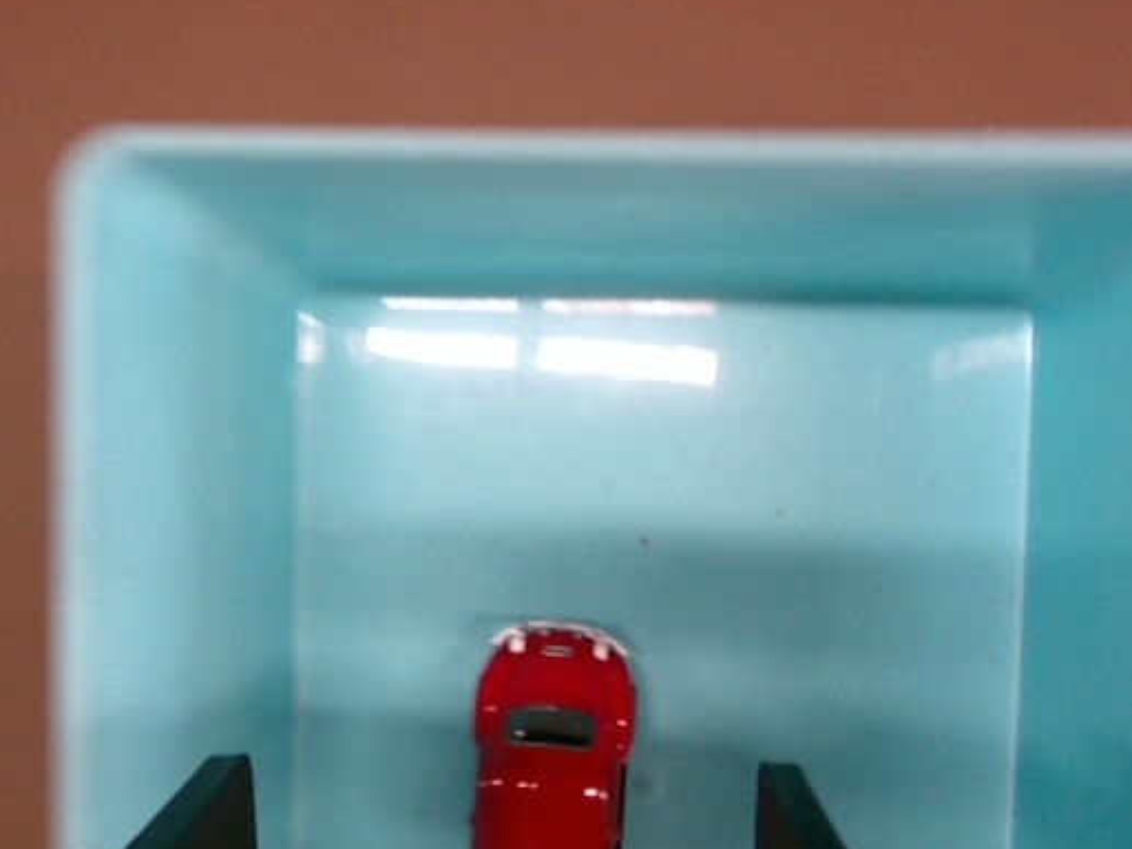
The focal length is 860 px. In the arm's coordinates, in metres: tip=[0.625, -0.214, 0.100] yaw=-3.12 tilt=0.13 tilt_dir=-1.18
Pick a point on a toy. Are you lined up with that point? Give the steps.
Toy: at (556, 699)
Spot straight below the gripper: (539, 691)
Gap right in the picture ≈ 0.005 m
Gap up in the picture ≈ -0.002 m
Picture right, in the arm's axes = (cos(yaw), sin(yaw)) = (cos(-3.12), sin(-3.12)) = (-1.000, -0.022)
Picture up, in the arm's axes = (-sin(yaw), cos(yaw)) = (0.022, -1.000)
Move = gap right · picture right + gap up · picture up = 0.005 · (-1.000, -0.022) + (-0.002) · (0.022, -1.000) = (-0.005, 0.002) m
New position = tip + move = (0.625, -0.214) + (-0.005, 0.002) = (0.620, -0.212) m
Length of the move = √((-0.005)² + 0.002²) = 0.005 m
Lined up (within 0.02 m)? 0.005 < 0.02, so yes
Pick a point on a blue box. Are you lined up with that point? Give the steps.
Blue box: at (881, 425)
Spot straight below the gripper: (539, 691)
Gap right in the picture ≈ 0.102 m
Gap up in the picture ≈ 0.073 m
Picture right, in the arm's axes = (cos(yaw), sin(yaw)) = (cos(-3.12), sin(-3.12)) = (-1.000, -0.022)
Picture up, in the arm's axes = (-sin(yaw), cos(yaw)) = (0.022, -1.000)
Move = gap right · picture right + gap up · picture up = 0.102 · (-1.000, -0.022) + 0.073 · (0.022, -1.000) = (-0.100, -0.075) m
New position = tip + move = (0.625, -0.214) + (-0.100, -0.075) = (0.525, -0.289) m
Length of the move = √((-0.100)² + (-0.075)²) = 0.125 m
Lined up (within 0.02 m)? 0.125 ≥ 0.02, so no
